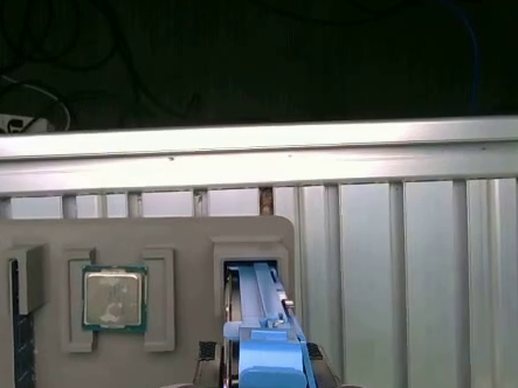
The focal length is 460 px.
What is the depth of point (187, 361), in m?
0.274
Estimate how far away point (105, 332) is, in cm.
27.2
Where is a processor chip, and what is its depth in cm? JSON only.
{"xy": [112, 297], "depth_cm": 26.1}
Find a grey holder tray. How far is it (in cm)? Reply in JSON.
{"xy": [179, 236], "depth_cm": 27.3}
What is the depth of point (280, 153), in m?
0.282
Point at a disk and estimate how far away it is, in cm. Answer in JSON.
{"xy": [268, 359], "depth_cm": 12.5}
